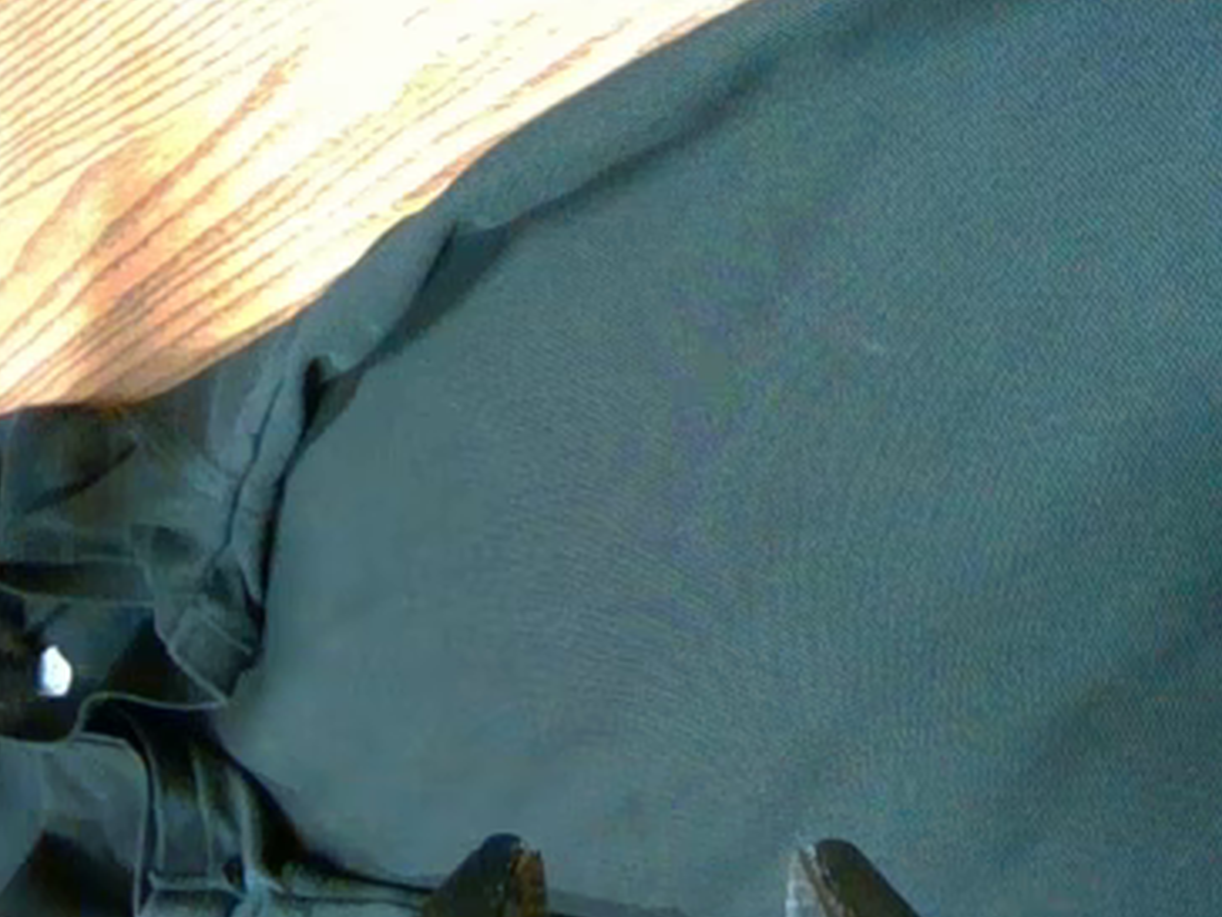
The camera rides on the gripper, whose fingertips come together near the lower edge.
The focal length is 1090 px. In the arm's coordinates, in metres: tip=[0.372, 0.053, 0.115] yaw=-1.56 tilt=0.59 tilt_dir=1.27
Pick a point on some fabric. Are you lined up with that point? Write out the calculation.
Fabric: pixel (995, 455)
Going straight down, the gripper lands at: (1032, 545)
Error right in the picture ≈ -0.008 m
Error up in the picture ≈ 0.015 m
Picture right, in the arm's axes = (cos(yaw), sin(yaw)) = (cos(-1.56), sin(-1.56)) = (0.011, -1.000)
Picture up, in the arm's axes = (-sin(yaw), cos(yaw)) = (1.000, 0.011)
Move = error right × picture right + error up × picture up = -0.008 × (0.011, -1.000) + 0.015 × (1.000, 0.011) = (0.015, 0.008) m
Target = tip + move = (0.372, 0.053) + (0.015, 0.008) = (0.387, 0.061) m
Distance to move = √(0.015² + 0.008²) = 0.017 m
Lined up (within 0.02 m)? 0.017 < 0.02, so yes
